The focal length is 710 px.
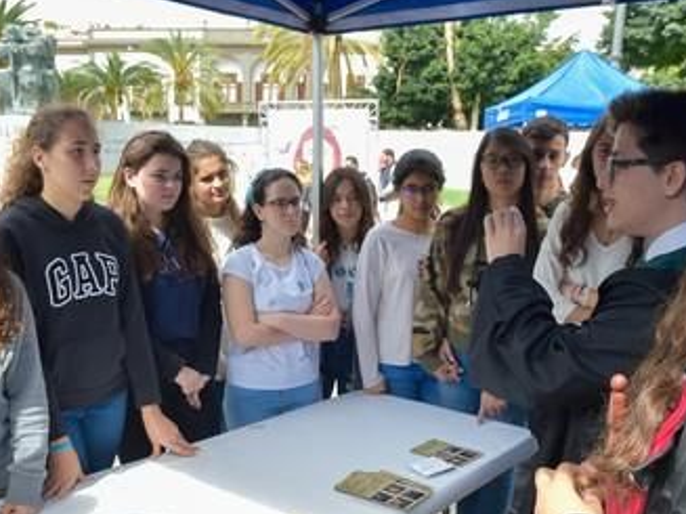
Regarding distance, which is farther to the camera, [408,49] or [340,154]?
[408,49]

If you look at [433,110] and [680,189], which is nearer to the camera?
[680,189]

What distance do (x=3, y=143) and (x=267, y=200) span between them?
13677 mm

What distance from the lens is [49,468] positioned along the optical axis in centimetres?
206

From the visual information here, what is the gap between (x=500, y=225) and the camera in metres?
1.86

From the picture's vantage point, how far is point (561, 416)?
5.84ft

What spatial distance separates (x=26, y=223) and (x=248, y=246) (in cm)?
100

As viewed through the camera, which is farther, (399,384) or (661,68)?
(661,68)

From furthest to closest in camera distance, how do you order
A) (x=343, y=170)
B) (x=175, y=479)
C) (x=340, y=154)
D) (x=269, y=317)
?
(x=340, y=154) → (x=343, y=170) → (x=269, y=317) → (x=175, y=479)

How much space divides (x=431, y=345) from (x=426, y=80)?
3688cm

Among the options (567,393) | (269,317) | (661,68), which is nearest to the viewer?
(567,393)

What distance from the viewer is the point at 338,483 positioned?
7.09 feet

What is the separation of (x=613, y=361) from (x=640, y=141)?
54 centimetres

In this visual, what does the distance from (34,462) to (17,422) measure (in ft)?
0.48

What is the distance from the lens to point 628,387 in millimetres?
1222

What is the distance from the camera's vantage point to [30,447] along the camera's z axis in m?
1.94

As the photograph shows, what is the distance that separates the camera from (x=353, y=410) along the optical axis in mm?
2942

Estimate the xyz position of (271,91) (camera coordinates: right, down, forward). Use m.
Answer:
(-5.39, -12.01, 53.69)

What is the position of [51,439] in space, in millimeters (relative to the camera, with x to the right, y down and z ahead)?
(-927, 579, 2150)

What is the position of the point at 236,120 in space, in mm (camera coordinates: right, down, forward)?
(-8656, -10682, 57646)

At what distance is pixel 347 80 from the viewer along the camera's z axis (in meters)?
39.0

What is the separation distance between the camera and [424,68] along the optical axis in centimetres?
3898

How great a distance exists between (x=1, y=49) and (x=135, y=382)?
18.7m
